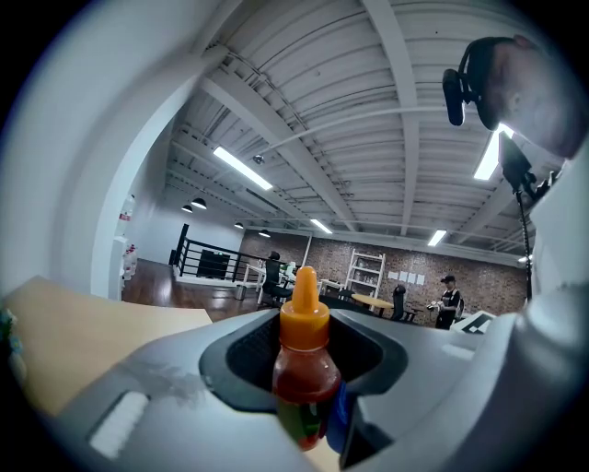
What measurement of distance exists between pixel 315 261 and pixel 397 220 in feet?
10.692

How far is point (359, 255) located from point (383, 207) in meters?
1.883

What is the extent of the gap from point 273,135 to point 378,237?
14.613ft

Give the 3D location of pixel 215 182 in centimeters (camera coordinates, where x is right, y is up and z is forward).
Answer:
(-279.1, 194.7, 416.4)

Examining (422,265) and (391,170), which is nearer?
(391,170)

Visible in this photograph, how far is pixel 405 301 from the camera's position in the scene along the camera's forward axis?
11.312 feet

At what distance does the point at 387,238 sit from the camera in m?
4.267

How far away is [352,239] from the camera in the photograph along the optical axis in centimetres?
493.2

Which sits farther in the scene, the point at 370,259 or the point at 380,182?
the point at 370,259

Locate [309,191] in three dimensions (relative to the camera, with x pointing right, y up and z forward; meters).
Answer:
(0.314, 1.215, 3.424)

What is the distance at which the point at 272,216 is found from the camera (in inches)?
208.98

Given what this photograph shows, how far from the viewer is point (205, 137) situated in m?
2.089

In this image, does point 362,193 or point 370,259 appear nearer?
point 362,193

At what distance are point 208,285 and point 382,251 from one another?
526.5cm

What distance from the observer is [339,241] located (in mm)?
5199

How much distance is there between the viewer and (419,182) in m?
1.866

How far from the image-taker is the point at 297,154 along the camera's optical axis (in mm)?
1955

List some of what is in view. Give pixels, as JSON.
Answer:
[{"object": "bottle", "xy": [302, 376]}]
